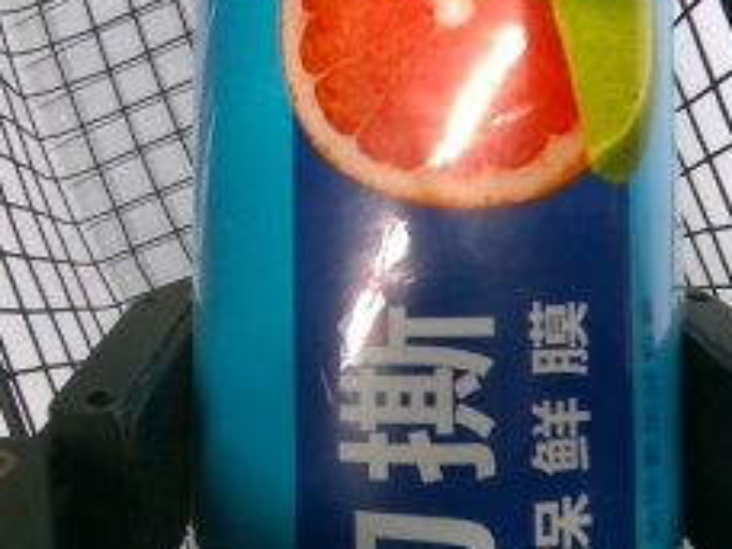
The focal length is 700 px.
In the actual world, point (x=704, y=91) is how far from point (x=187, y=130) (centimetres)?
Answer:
14.6
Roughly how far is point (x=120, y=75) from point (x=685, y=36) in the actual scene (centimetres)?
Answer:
16.2
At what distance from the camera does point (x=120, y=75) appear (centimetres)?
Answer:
20.4
